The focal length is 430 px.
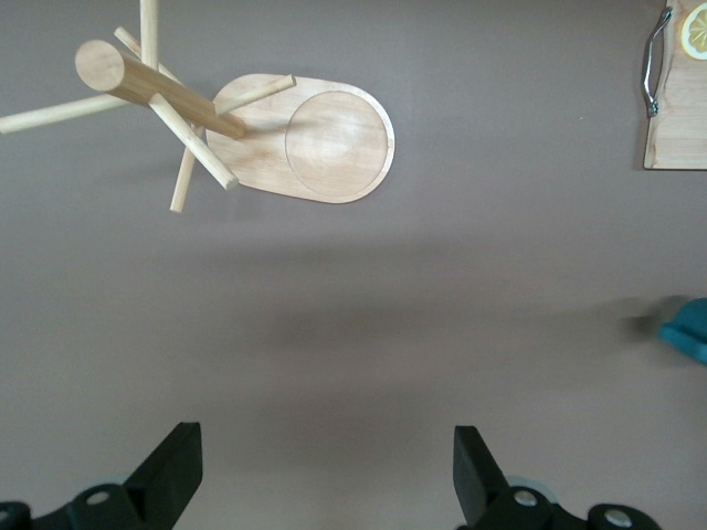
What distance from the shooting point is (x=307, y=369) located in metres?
0.556

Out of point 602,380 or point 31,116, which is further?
point 602,380

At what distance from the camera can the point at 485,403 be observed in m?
0.577

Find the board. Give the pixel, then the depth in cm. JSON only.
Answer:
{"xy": [676, 123], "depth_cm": 49.5}

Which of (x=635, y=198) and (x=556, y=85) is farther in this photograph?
(x=635, y=198)

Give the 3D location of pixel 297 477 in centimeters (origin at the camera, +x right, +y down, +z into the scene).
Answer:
(-8.2, 28.8, 59.1)

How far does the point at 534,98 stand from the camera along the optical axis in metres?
0.495

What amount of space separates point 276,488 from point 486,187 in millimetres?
492

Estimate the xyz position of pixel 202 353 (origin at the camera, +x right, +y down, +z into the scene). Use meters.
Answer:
(-0.197, 0.108, 0.546)

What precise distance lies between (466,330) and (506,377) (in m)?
0.088

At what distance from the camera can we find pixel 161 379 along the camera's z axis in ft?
1.810

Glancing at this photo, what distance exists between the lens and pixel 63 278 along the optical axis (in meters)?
0.519

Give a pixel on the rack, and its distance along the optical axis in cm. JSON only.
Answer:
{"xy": [299, 145], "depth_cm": 48.7}

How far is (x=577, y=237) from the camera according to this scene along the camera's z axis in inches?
20.97

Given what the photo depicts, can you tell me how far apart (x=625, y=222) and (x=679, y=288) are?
0.121 metres

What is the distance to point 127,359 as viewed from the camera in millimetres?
544

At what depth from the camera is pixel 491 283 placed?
1.775ft

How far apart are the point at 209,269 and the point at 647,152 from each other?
0.548 meters

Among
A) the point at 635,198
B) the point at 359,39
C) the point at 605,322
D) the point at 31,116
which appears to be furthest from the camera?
the point at 605,322
